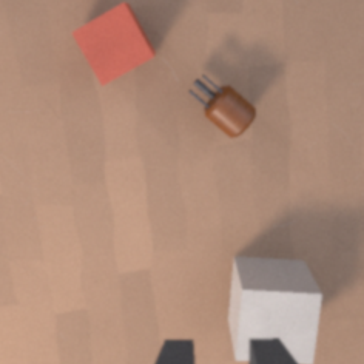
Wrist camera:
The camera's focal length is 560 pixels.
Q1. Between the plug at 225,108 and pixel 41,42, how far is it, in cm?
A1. Best guess: 13.1 cm.

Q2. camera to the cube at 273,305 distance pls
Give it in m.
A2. Estimated at 0.365 m.

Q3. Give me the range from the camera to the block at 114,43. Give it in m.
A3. Close to 0.331 m.

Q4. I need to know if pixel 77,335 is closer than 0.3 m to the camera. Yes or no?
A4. no

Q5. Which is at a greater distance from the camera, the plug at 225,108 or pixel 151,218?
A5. The more distant is pixel 151,218.

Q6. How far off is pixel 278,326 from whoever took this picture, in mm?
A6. The camera is 370 mm from pixel 278,326.

